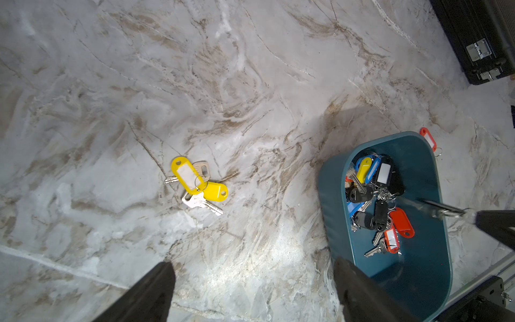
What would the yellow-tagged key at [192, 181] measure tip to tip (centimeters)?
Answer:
approximately 4.9 centimetres
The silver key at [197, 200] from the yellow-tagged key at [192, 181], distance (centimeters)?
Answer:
approximately 2.5 centimetres
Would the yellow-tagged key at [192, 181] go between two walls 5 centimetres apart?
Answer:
yes
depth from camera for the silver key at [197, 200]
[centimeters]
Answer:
approximately 22.4 centimetres
